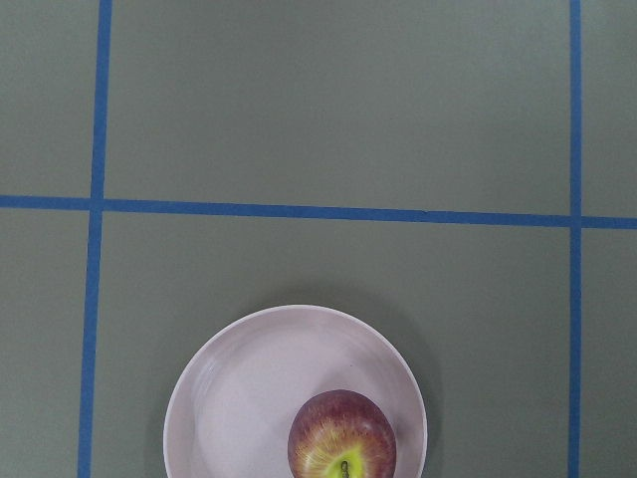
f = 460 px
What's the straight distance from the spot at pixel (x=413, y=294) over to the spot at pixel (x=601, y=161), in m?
roughly 0.203 meters
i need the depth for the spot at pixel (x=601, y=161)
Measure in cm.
40.2 centimeters.
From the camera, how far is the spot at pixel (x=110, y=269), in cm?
Close to 37.1 centimeters.
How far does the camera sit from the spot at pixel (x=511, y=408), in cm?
Roughly 39.0 centimeters.
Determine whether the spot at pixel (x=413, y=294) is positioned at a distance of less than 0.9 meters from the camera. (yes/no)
Yes.
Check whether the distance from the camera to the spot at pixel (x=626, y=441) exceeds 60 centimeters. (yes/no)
No.
